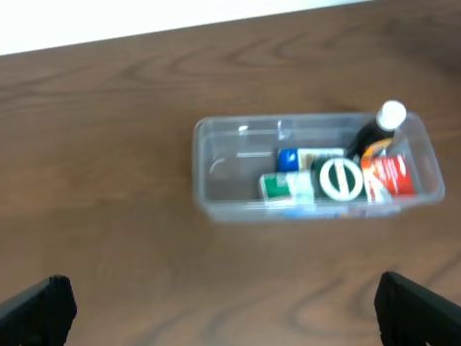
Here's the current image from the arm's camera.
Operator: Give the along-axis distance from the fingertip plane to the container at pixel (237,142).
Robot: ~40.4 cm
Operator: From the wrist camera, does the container show up left or right of the gripper?
Robot: right
